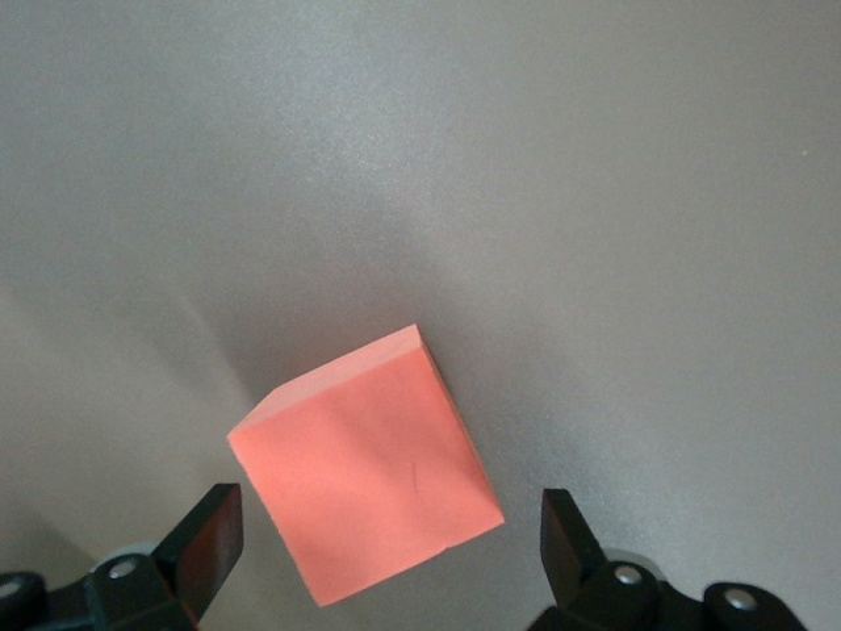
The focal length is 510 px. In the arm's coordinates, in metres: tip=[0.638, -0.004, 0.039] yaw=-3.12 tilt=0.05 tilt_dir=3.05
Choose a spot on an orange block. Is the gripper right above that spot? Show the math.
Orange block: pixel (368, 460)
Spot straight below the gripper: (392, 513)
Error right in the picture: about -0.006 m
Error up in the picture: about 0.026 m
Picture right, in the arm's axes = (cos(yaw), sin(yaw)) = (cos(-3.12), sin(-3.12)) = (-1.000, -0.022)
Picture up, in the arm's axes = (-sin(yaw), cos(yaw)) = (0.022, -1.000)
Move = error right * picture right + error up * picture up = -0.006 * (-1.000, -0.022) + 0.026 * (0.022, -1.000) = (0.007, -0.026) m
Goal = tip + move = (0.638, -0.004) + (0.007, -0.026) = (0.645, -0.030) m
Distance to move = sqrt(0.007^2 + (-0.026)^2) = 0.027 m
Lined up (within 0.02 m)? 0.027 >= 0.02, so no
